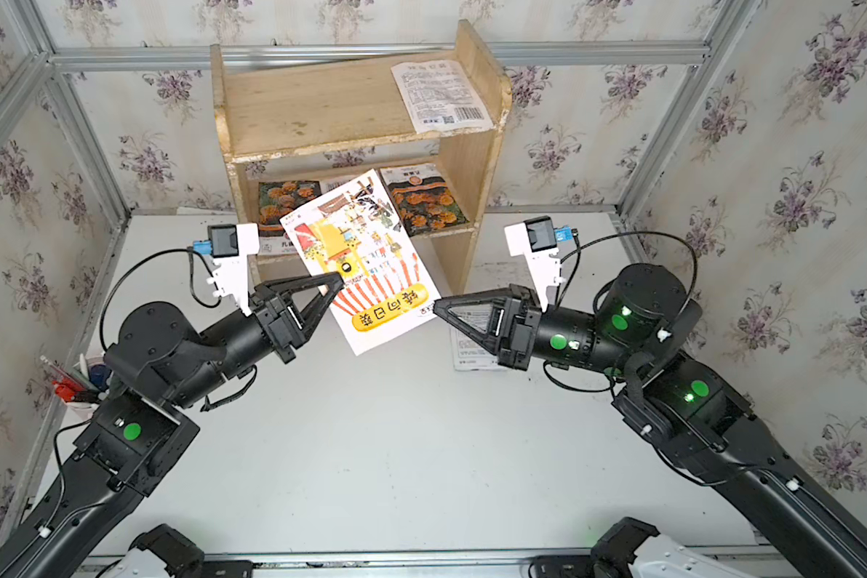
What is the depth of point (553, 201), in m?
1.269
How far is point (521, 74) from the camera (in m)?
1.035
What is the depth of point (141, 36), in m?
0.948
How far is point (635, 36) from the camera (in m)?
0.974
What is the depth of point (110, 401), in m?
0.503
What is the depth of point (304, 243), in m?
0.565
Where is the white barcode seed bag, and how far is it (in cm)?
(434, 93), 78.2 cm
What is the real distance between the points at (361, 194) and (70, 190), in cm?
78.1
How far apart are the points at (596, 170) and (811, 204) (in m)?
0.429
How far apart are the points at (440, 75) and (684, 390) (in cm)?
55.1
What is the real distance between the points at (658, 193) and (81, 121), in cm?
122.5
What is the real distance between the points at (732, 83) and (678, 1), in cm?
17.6
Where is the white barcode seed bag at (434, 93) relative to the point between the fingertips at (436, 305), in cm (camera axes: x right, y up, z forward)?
2.9, 29.4, 21.3
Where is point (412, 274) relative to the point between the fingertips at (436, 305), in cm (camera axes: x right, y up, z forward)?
-2.5, 3.4, -0.4
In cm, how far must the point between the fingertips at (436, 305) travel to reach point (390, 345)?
6.6
